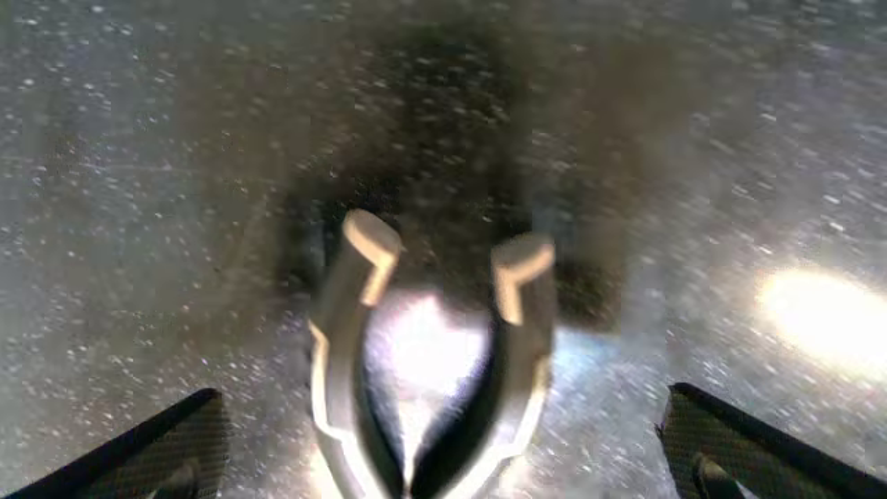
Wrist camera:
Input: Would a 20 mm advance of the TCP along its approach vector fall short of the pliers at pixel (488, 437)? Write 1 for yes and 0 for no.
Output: 0
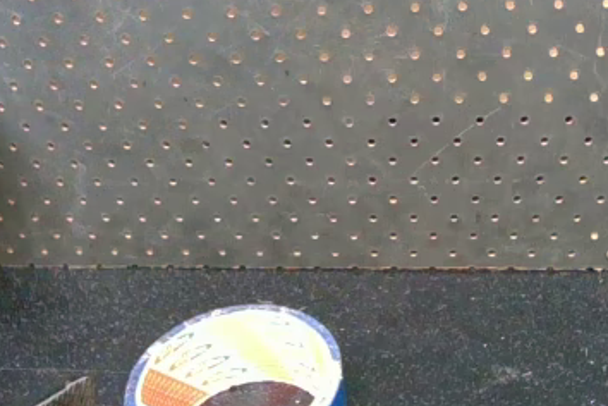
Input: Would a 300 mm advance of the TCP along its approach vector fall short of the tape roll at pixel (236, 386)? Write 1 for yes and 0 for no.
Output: 0
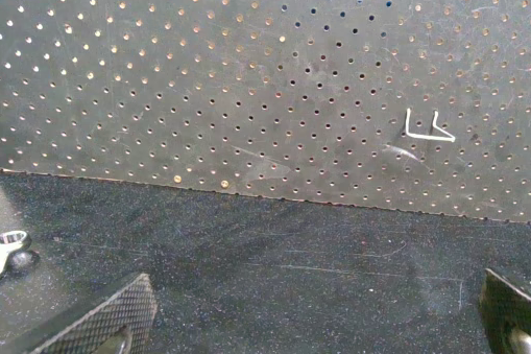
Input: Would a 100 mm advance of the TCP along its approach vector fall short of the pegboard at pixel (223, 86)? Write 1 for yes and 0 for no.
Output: 1
